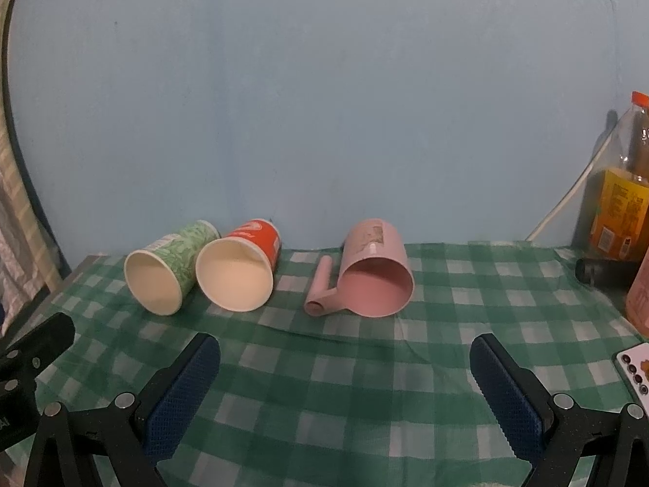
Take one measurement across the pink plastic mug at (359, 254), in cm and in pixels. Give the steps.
Real size ≈ 10.4 cm
Opposite edges: (358, 315), (361, 221)
Size in pixels = √((361 − 358)² + (315 − 221)²) = 94 px
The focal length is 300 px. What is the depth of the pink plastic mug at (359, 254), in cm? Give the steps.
Distance from the camera = focal length × real size ÷ size in pixels = 300 × 10.4 ÷ 94 = 33.2 cm
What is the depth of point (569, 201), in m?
0.36
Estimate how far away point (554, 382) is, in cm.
20.8
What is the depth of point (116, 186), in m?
0.38
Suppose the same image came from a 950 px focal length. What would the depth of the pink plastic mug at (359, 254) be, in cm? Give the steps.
Distance from the camera = focal length × real size ÷ size in pixels = 950 × 10.4 ÷ 94 = 105.1 cm
